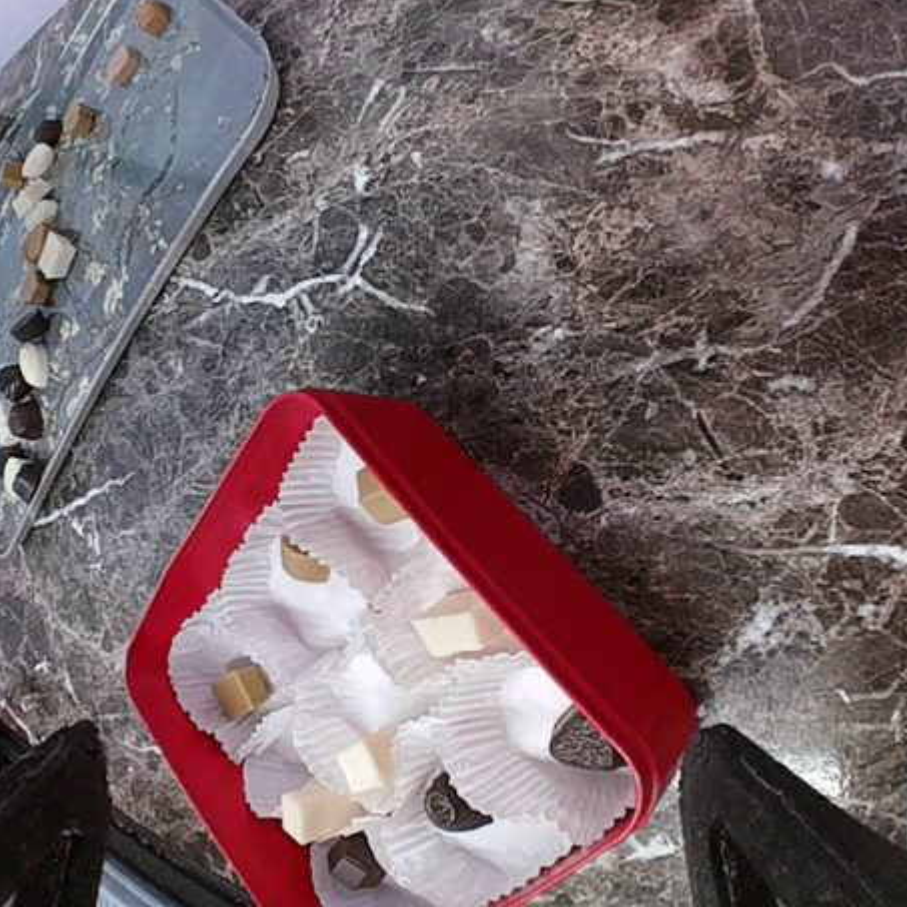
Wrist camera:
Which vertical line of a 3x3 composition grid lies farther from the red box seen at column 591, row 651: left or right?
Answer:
Left
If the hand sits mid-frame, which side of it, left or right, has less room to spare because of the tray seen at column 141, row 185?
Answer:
Left
